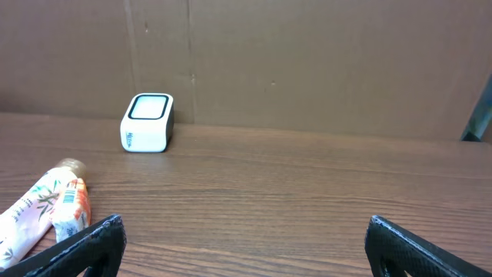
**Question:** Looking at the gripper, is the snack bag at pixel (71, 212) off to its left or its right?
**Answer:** left

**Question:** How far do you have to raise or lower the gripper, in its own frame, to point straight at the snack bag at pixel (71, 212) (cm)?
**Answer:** 12.3 down

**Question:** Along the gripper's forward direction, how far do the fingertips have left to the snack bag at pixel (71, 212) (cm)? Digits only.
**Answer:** 14.7

